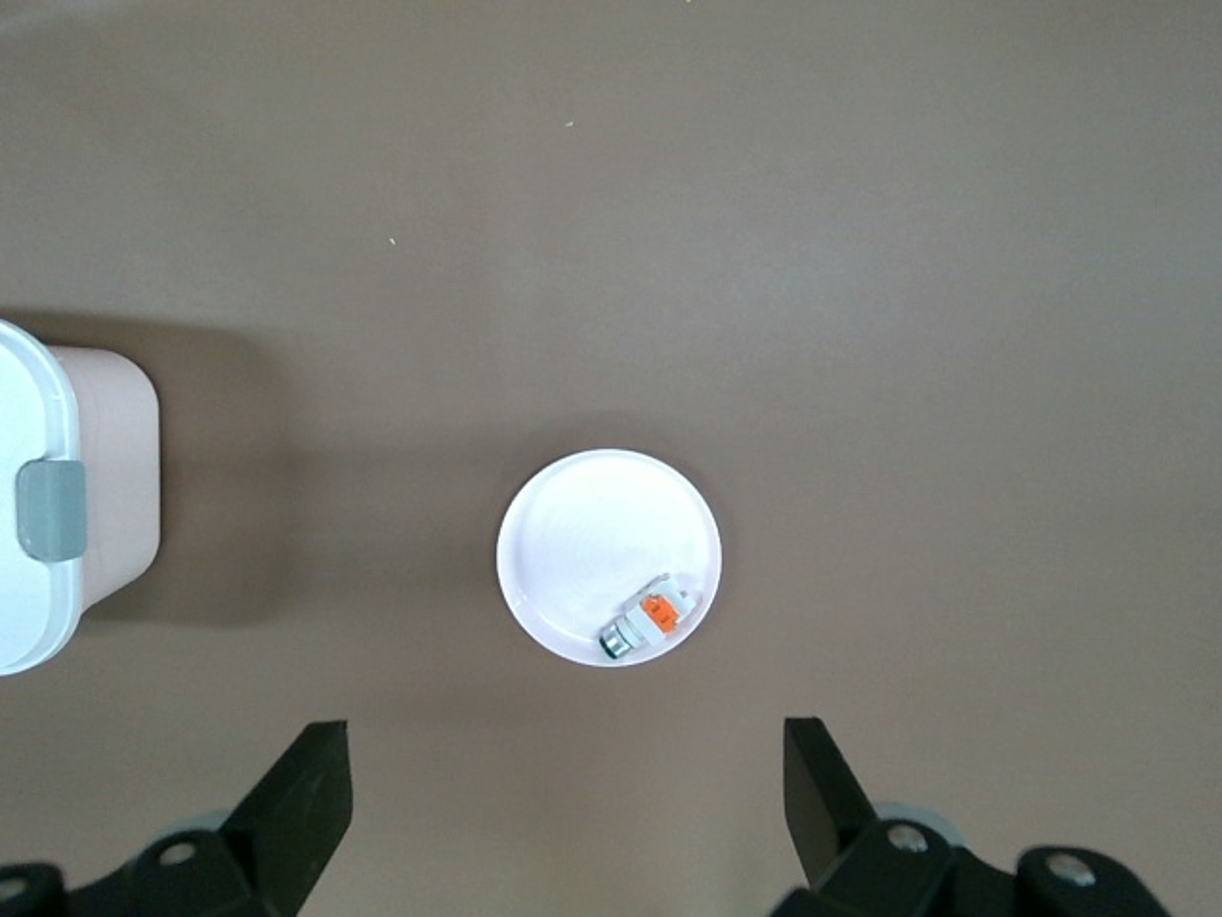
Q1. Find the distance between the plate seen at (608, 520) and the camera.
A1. 61.8 centimetres.

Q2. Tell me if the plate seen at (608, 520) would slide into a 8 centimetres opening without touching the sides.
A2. No.

